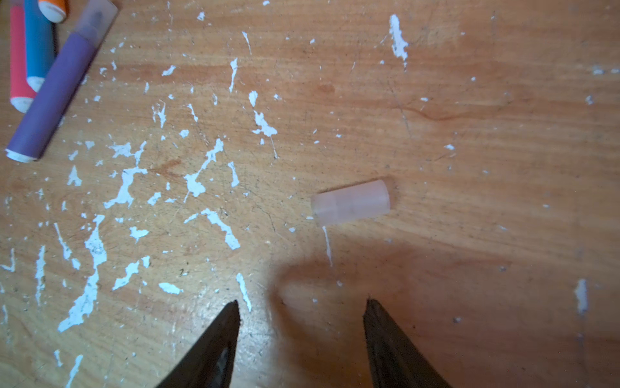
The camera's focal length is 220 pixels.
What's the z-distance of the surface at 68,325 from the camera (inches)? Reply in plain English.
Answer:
From the viewpoint of this photo, the surface at 68,325 is 5 in away.
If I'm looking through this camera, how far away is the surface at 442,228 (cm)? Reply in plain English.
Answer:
The z-distance from the camera to the surface at 442,228 is 10 cm.
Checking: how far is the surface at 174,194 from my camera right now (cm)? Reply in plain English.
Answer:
Relative to the camera, the surface at 174,194 sits at a depth of 14 cm.
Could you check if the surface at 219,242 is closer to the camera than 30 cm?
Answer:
yes
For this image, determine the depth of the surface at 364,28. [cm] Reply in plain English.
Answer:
The distance between the lens and the surface at 364,28 is 13 cm.
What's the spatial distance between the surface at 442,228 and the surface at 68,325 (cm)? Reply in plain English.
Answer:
The distance separating the surface at 442,228 and the surface at 68,325 is roughly 23 cm.
